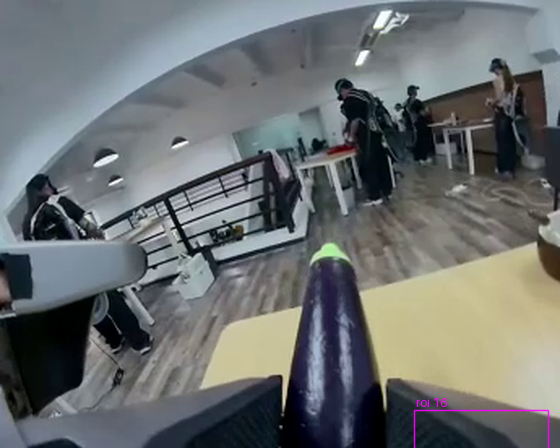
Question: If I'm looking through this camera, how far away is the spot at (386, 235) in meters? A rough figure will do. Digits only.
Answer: 2.1

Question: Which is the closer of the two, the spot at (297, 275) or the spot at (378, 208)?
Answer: spot at (297, 275)

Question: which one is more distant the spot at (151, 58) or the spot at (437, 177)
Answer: spot at (437, 177)

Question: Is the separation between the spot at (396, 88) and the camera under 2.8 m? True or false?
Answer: False.

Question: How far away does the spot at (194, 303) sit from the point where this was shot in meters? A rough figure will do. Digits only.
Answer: 2.3

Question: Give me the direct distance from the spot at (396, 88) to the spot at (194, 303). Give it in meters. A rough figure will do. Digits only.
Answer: 5.9

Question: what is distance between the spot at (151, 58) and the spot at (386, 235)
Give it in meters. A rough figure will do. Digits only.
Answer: 3.0

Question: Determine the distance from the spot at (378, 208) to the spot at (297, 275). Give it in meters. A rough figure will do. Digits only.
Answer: 1.5

